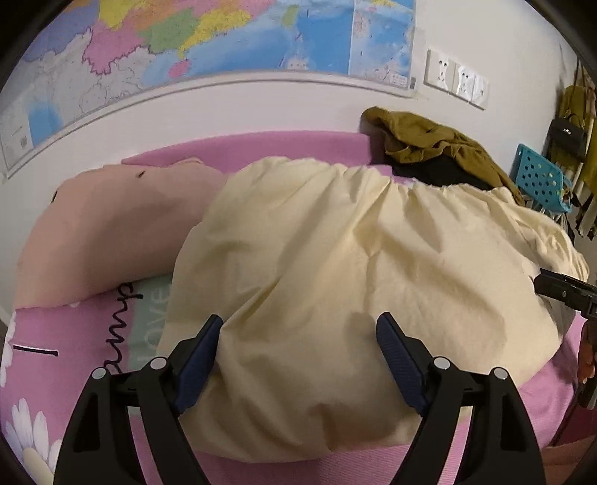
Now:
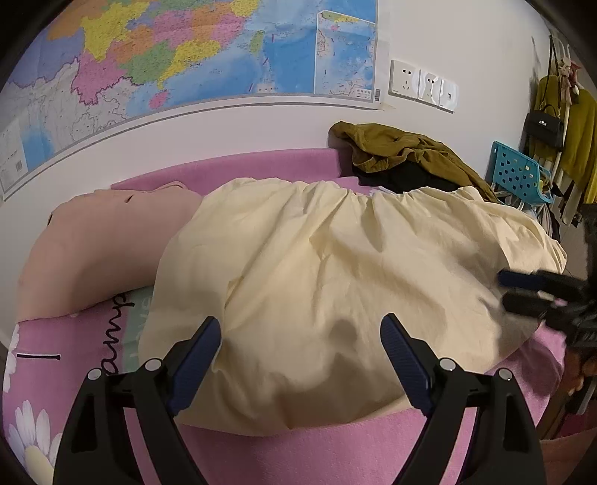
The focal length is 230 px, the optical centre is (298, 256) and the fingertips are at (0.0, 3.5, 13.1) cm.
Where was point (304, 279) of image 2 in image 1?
[352, 279]
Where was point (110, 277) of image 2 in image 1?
[116, 264]
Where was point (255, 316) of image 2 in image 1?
[298, 319]
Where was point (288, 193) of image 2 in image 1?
[328, 177]
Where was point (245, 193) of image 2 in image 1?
[280, 173]
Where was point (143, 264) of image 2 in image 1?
[156, 250]
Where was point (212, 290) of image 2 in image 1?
[244, 284]
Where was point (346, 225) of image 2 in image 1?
[393, 217]
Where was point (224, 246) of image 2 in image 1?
[260, 233]
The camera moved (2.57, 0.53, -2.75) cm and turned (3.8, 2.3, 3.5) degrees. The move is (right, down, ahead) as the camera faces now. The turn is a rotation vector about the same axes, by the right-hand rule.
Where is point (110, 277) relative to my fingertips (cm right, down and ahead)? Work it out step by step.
Match in image 1: (116, 264)
Lens distortion: too large to triangulate
Depth by eye ≈ 16.5 cm
Right of the camera ≈ -18.1 cm
Down from the camera ≈ 2.0 cm
From the fingertips = (right, down, depth) − fingertips = (-18.1, 2.0, 16.5) − (0.0, 3.5, 13.1) = (-18.1, -1.5, 3.4) cm
Between the fingers? no
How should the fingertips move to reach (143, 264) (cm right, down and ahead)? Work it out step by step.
Match in image 1: (156, 250)
Lens distortion: too large to triangulate
Depth by eye ≈ 18.3 cm
Right of the camera ≈ -14.7 cm
Down from the camera ≈ 0.8 cm
From the fingertips = (right, down, depth) − fingertips = (-14.7, 0.8, 18.3) − (0.0, 3.5, 13.1) = (-14.7, -2.7, 5.2) cm
Between the fingers? no
